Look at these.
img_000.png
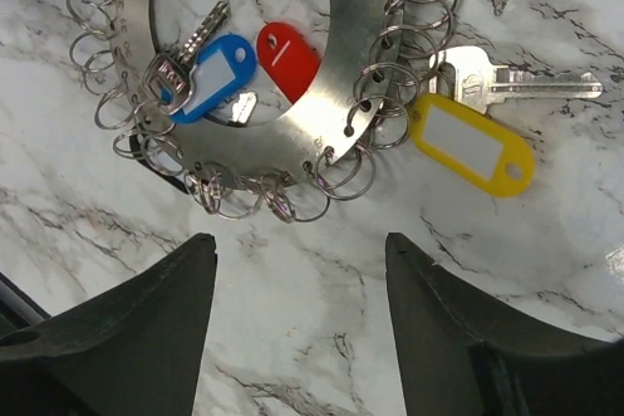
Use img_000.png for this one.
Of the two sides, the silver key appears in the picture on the right.
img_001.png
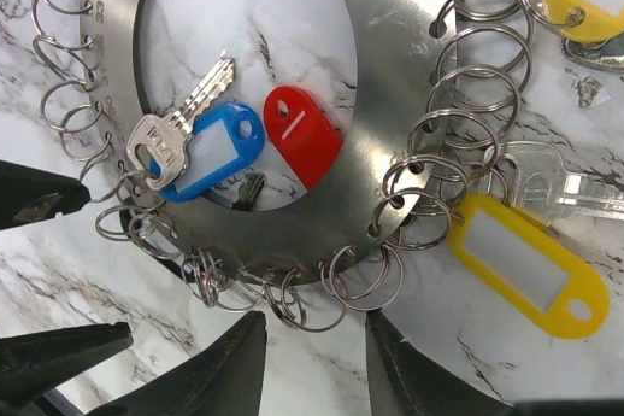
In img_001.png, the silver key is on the left.
